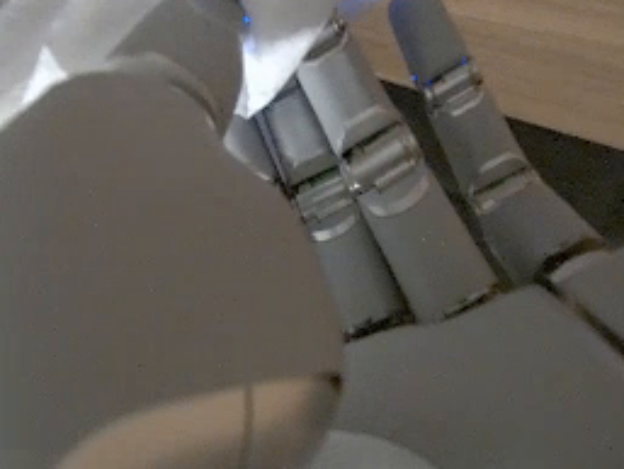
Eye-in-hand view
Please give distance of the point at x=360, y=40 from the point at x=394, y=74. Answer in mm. 63
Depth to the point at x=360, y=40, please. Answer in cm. 52.6
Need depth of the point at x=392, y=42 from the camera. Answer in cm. 49.2
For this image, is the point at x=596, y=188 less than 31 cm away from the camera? No
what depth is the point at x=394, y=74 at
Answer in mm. 570
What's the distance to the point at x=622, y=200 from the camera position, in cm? 45.2
